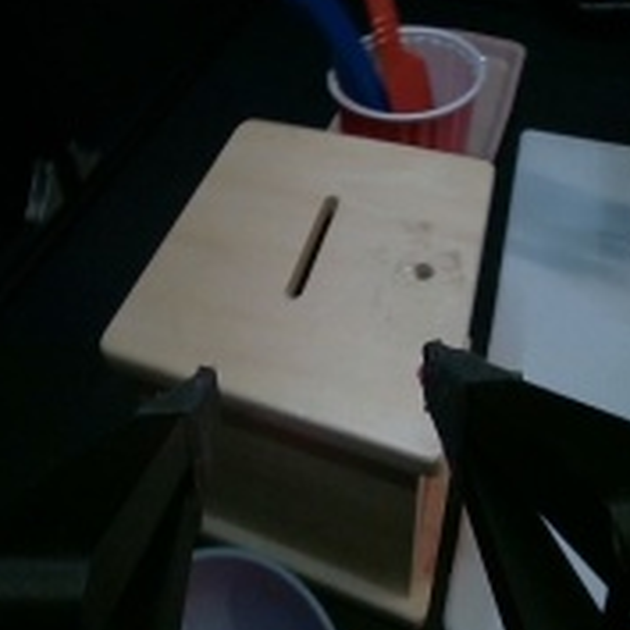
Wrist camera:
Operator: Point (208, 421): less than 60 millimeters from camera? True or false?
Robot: false
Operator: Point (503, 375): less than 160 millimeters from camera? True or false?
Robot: true
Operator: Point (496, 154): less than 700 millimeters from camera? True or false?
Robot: true
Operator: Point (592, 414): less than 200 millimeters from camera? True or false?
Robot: true
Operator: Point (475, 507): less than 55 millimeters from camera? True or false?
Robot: false
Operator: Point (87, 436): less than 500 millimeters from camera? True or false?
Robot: true
